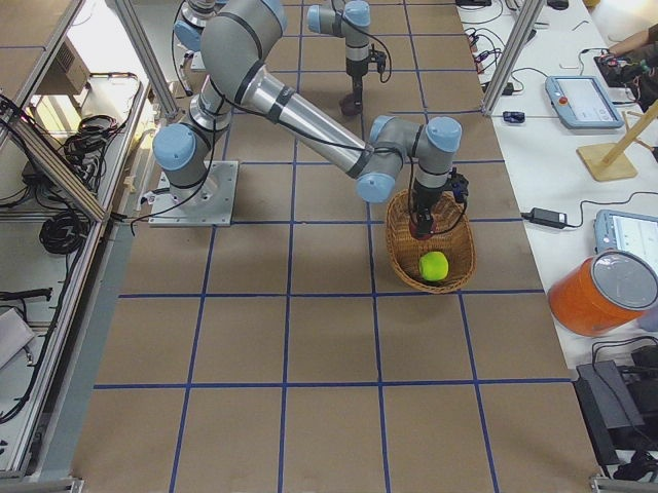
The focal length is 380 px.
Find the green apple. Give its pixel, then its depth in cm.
(434, 265), 100.5 cm
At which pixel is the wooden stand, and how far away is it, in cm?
(606, 161), 136.9 cm
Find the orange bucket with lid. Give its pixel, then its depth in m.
(606, 291), 0.922 m
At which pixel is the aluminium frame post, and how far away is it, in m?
(526, 22), 1.101 m
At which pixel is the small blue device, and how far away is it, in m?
(508, 116), 1.494 m
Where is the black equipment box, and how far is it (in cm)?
(619, 405), 90.1 cm
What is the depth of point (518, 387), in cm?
93.7
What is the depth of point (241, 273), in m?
1.098
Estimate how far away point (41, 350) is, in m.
1.630
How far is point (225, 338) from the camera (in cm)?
100.7
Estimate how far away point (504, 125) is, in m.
1.494
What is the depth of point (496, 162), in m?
1.298
